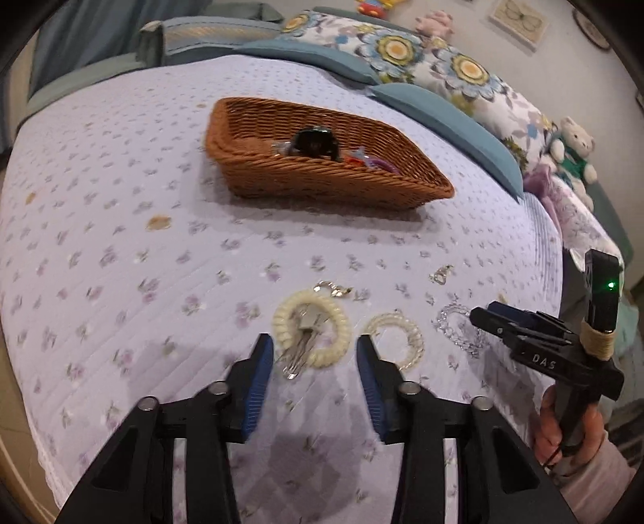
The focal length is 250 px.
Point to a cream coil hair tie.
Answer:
[311, 329]

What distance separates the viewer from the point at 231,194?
22.5 centimetres

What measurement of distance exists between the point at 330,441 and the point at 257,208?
0.659ft

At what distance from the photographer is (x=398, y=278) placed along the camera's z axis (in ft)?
0.754

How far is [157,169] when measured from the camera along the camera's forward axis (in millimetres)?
215

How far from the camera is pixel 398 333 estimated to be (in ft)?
0.619

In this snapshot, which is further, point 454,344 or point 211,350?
point 454,344

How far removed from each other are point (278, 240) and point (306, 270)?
0.121 ft

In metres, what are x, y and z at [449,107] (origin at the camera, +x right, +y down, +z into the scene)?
(0.473, -0.596, 0.640)

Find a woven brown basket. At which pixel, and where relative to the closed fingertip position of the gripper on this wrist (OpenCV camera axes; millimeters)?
[322, 181], offset (6, -122, 90)

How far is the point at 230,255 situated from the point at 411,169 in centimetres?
28.6

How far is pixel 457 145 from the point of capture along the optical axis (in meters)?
0.648

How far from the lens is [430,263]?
0.260 metres

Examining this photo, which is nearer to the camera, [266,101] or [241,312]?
[241,312]

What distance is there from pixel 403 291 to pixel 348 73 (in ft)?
2.734

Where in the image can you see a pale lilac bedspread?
(120, 242)

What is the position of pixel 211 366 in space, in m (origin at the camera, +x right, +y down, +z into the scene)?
(-0.062, 0.054, 0.131)

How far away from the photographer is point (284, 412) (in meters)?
0.129

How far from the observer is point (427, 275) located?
245 mm
